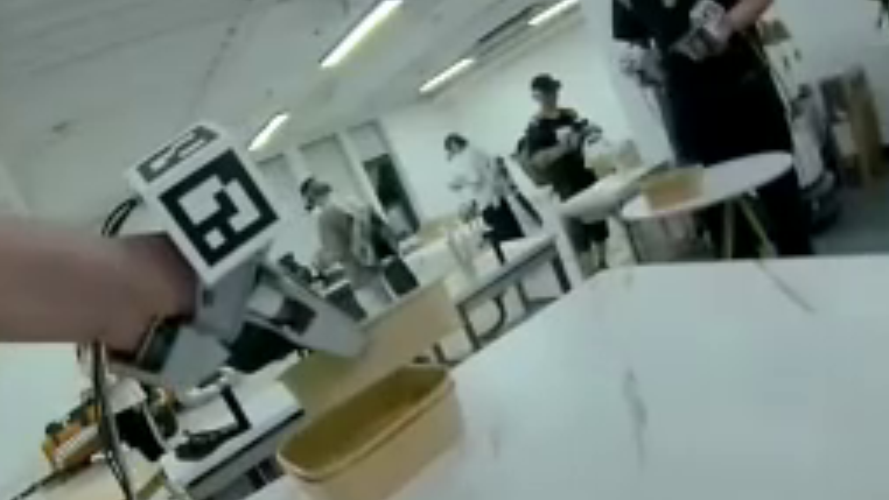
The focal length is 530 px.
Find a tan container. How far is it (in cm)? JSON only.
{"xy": [334, 466], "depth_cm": 41.6}
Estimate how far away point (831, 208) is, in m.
2.40
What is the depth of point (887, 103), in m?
2.53
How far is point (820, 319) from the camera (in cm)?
38.1
